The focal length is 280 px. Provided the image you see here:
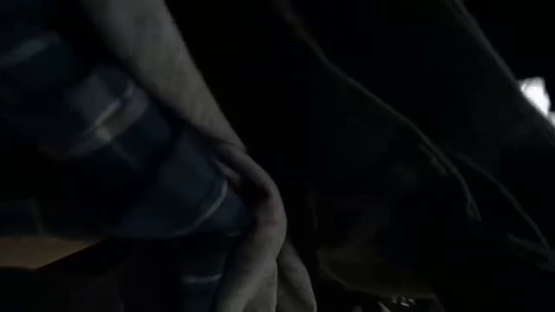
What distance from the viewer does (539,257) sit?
0.060m

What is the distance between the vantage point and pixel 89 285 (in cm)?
5.2

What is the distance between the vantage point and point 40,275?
0.042m

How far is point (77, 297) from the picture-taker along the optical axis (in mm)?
49
